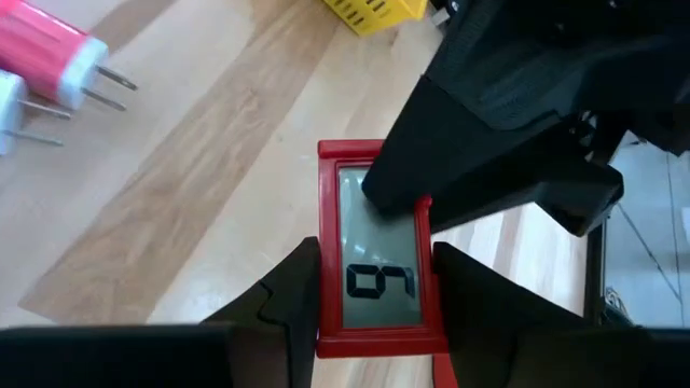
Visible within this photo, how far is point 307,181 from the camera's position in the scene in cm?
23.8

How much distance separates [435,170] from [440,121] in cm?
1.3

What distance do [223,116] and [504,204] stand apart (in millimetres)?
163

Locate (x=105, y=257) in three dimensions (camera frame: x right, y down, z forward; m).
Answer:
(-0.111, 0.028, 0.161)

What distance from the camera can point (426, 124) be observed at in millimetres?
93

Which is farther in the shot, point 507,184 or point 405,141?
point 507,184

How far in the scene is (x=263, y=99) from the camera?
0.748 ft

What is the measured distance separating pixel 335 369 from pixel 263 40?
223 mm

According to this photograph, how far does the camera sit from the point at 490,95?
86mm

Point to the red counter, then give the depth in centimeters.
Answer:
(377,271), 9.3 centimeters

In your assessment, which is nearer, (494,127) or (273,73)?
(494,127)

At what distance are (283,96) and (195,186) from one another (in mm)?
87

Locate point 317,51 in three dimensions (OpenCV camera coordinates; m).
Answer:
(-0.021, -0.110, 0.264)

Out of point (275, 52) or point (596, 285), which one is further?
point (596, 285)

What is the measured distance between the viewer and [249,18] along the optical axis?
0.232m

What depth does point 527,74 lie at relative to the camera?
84 mm

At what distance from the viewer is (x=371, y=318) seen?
9.0 cm

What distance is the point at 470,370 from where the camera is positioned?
0.076 metres
